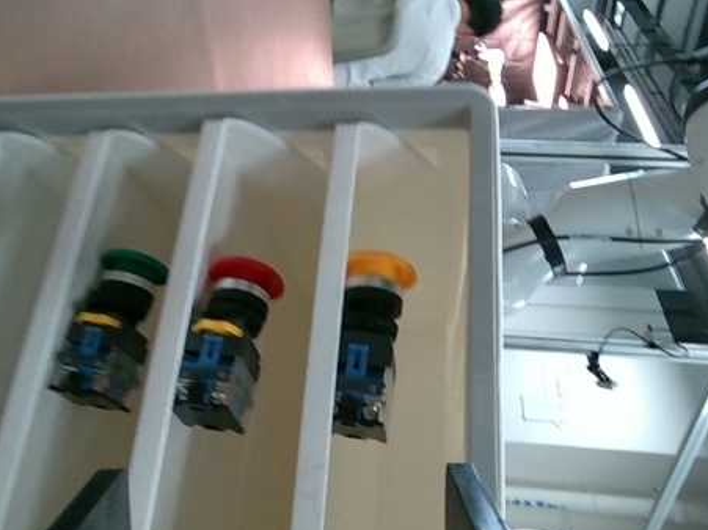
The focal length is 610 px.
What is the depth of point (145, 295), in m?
0.312
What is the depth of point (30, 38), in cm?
38.8
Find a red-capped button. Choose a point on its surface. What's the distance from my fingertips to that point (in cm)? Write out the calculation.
Where the fingertips would meet: at (290, 485), depth: about 16.4 cm
Red-capped button: at (245, 268), depth: about 29.1 cm
Forward = object depth - fingertip depth = 29.1 - 16.4 = 12.7 cm
Right of the fingertips: about -2.9 cm
Down from the fingertips: about -5.6 cm
Total distance = sqrt(forward^2 + right^2 + down^2) = sqrt(12.7^2 + (-2.9)^2 + (-5.6)^2) = 14.2 cm
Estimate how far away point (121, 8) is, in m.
0.498
